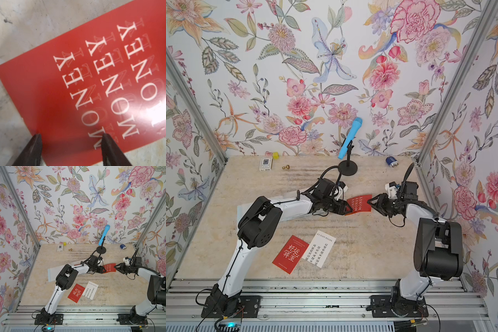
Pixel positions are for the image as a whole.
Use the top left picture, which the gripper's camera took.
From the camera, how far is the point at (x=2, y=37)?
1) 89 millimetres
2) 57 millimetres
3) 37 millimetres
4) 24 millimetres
1
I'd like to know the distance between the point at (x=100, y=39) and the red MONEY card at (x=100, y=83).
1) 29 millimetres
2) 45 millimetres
1
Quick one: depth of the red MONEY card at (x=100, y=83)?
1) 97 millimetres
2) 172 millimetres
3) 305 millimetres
1
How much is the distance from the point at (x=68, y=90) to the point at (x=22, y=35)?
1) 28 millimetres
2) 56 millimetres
2
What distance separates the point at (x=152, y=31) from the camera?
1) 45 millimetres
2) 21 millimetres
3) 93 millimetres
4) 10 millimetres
3
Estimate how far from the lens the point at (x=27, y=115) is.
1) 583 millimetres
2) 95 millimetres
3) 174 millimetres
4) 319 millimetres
2
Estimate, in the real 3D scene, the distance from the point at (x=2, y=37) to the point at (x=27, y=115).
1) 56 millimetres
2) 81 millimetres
1
